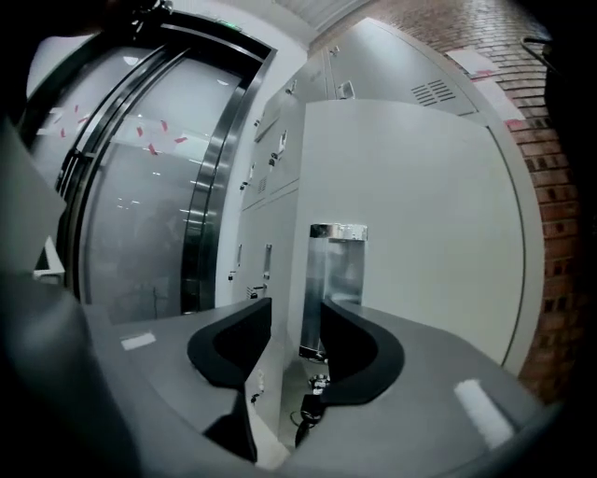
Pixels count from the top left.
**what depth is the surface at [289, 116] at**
approx. 0.504 m

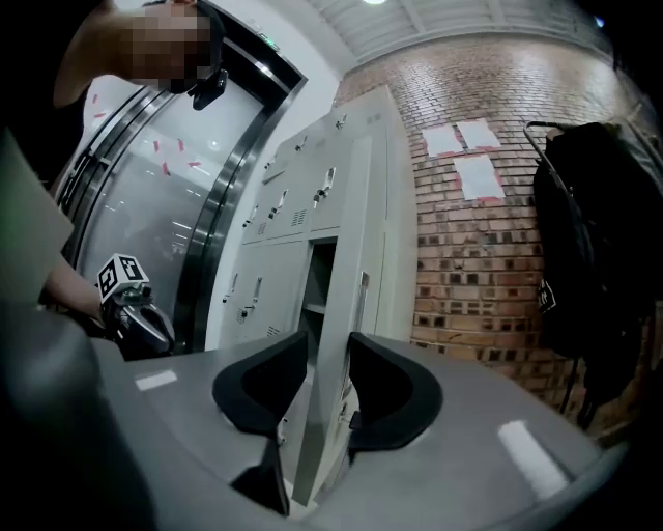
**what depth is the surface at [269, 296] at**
approx. 0.576 m

